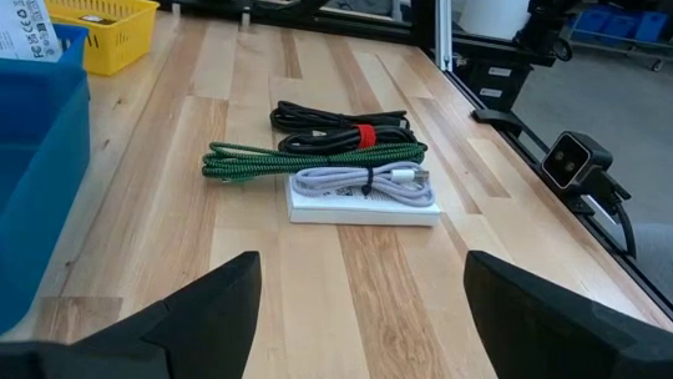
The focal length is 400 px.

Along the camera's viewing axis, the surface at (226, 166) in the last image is 32.3 centimetres out.
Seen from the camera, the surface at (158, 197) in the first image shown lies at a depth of 30.8 centimetres.
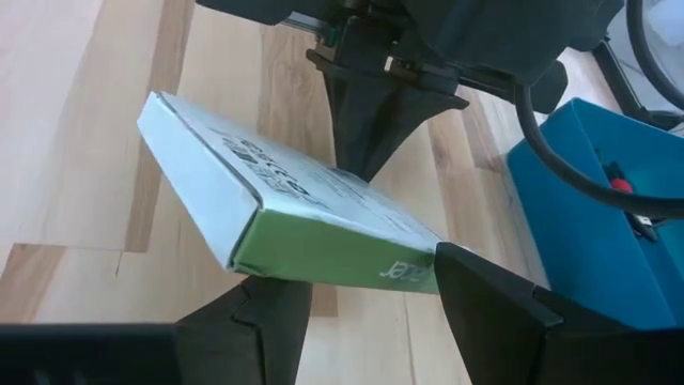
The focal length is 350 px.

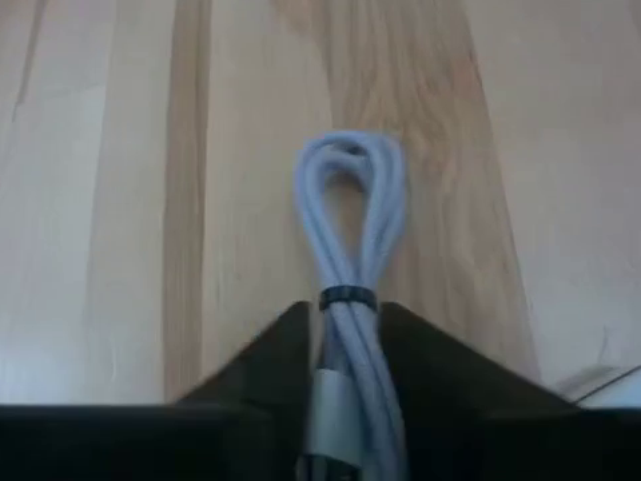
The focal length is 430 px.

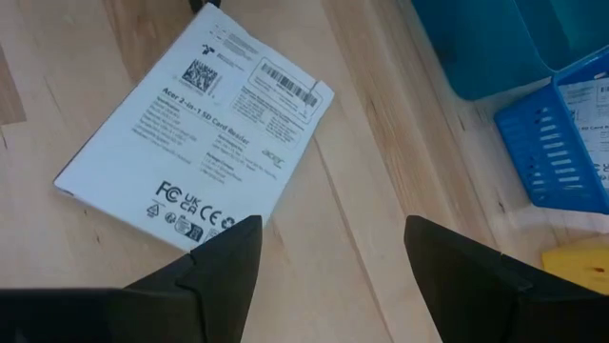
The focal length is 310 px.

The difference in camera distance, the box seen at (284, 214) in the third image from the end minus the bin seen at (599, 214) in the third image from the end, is -16.6 centimetres.
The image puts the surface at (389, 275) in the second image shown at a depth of 9.6 centimetres.
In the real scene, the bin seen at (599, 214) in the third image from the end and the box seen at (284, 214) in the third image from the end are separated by 24.9 centimetres, point to point.
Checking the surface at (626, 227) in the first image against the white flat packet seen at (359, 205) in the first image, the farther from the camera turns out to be the surface at (626, 227) in the first image.
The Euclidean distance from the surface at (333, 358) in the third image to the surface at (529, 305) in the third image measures 5.0 centimetres.
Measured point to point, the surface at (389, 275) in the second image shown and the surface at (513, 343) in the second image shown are 3.6 centimetres apart.
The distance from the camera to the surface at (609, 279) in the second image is 22.8 centimetres.
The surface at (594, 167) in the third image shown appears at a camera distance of 11.3 centimetres.
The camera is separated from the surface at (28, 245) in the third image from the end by 12.7 centimetres.
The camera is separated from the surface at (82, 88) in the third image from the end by 16.0 centimetres.
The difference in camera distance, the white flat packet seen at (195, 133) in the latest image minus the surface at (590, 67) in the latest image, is -13.9 centimetres.
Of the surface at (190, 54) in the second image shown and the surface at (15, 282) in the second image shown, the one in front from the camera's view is the surface at (15, 282) in the second image shown.
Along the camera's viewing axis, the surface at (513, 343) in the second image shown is 6.7 centimetres out.
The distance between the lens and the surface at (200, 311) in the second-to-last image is 12.4 centimetres.
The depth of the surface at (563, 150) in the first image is 43.5 centimetres.
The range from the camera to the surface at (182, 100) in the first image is 43.9 centimetres.
